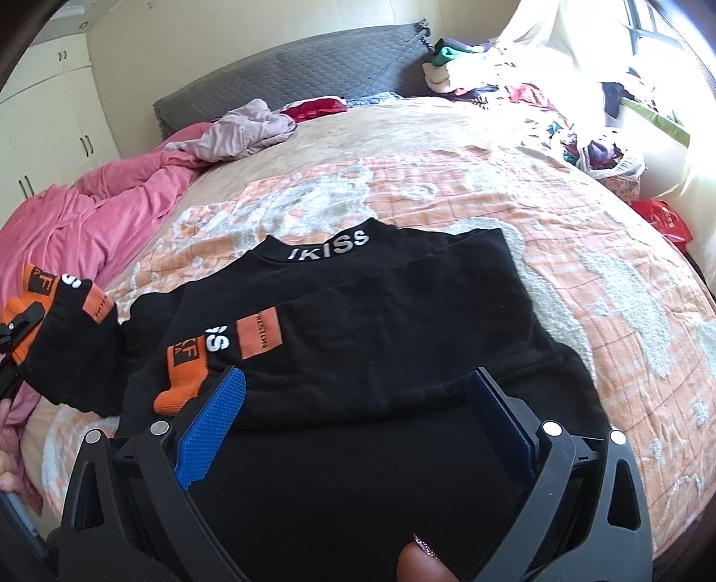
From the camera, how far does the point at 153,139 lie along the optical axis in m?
1.653

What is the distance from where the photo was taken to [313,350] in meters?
0.218

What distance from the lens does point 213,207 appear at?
1.699 feet

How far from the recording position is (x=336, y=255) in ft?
0.990

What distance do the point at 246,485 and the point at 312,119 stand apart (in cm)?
166.3

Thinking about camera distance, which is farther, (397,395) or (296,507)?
(397,395)

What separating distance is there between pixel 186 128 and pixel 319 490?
1.513 meters

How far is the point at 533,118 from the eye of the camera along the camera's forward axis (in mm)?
1105

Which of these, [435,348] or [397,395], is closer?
[397,395]

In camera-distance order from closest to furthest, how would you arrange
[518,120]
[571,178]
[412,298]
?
[412,298] → [571,178] → [518,120]

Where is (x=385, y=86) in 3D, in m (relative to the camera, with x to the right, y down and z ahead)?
(0.208, -1.442, 1.509)

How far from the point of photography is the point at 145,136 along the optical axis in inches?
64.07

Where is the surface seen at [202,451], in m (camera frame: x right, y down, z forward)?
(-0.050, 0.051, 0.068)

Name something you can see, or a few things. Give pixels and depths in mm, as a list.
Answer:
- peach-and-white tufted blanket [582, 251]: 246 mm

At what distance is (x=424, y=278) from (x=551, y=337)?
0.423 feet

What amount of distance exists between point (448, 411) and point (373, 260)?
17.2 centimetres

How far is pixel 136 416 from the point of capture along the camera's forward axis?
0.178 m

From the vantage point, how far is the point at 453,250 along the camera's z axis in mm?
264
